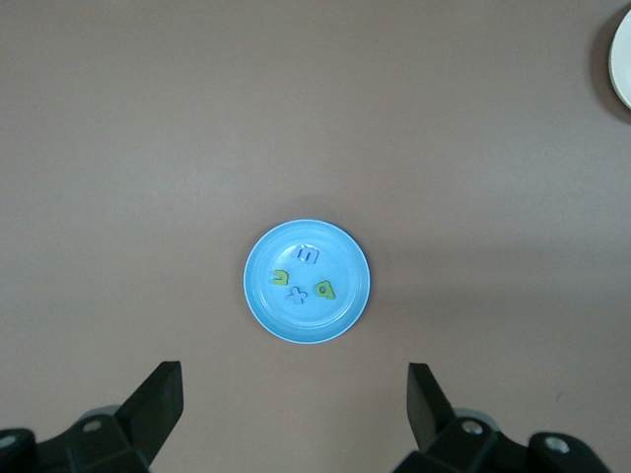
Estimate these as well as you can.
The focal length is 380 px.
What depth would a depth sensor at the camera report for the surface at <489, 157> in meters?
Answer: 0.609
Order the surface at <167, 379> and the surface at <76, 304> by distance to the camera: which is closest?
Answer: surface at <167, 379>
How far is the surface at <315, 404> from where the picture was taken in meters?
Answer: 0.643
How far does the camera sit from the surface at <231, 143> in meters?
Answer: 0.615
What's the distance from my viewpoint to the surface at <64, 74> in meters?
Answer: 0.612
